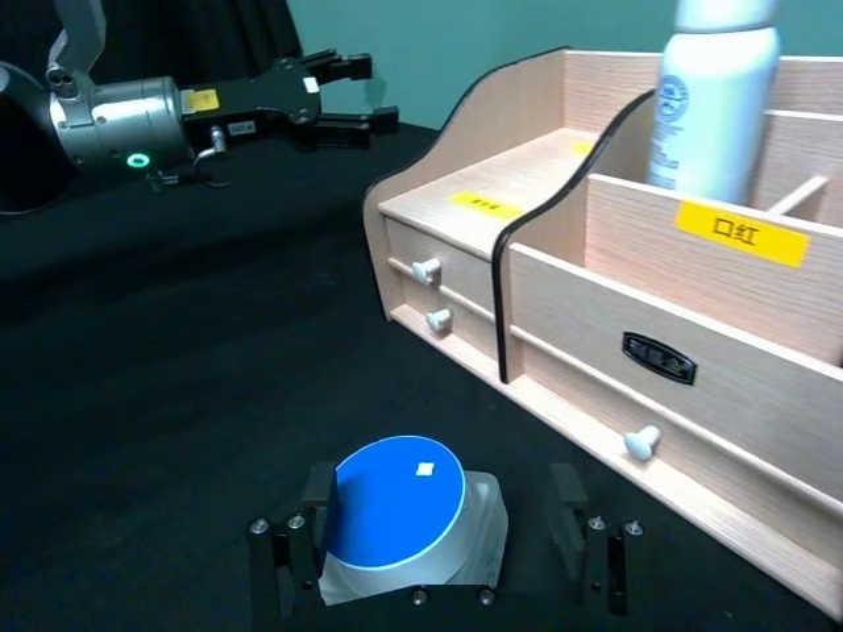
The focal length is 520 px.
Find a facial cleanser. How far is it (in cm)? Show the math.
Pixel: (711, 99)
Opposite edges: (659, 81), (765, 105)
Span in pixels = √((765 − 659)² + (105 − 81)²) = 109 px
Real span ≈ 4.3 cm
Distance = focal length × real span ÷ span in pixels = 520 × 4.3 ÷ 109 = 20.5 cm
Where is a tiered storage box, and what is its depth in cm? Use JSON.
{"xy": [619, 263], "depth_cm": 26.2}
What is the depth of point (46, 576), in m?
0.237
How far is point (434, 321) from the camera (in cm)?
31.3
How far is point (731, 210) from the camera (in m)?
0.206
